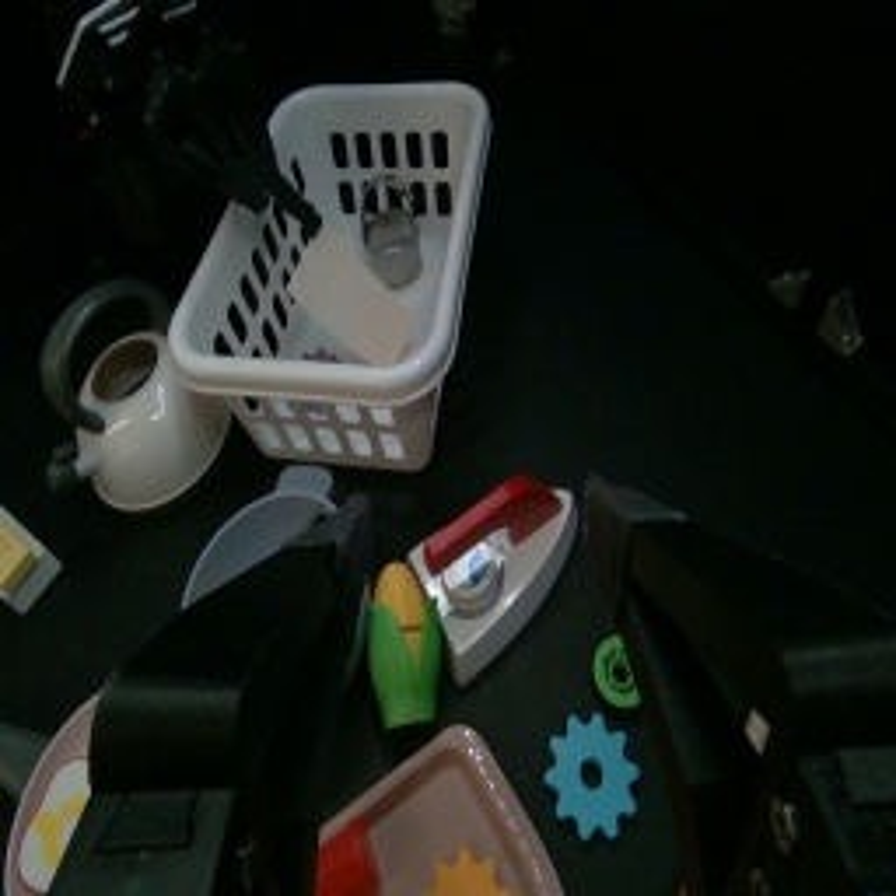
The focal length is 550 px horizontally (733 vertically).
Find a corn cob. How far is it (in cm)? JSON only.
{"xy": [407, 649], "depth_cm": 32.2}
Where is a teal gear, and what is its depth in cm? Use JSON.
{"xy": [593, 771], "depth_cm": 31.5}
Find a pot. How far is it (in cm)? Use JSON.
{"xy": [141, 421], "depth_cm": 39.9}
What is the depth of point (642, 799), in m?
0.305
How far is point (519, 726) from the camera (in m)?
0.329
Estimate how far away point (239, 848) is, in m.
0.071
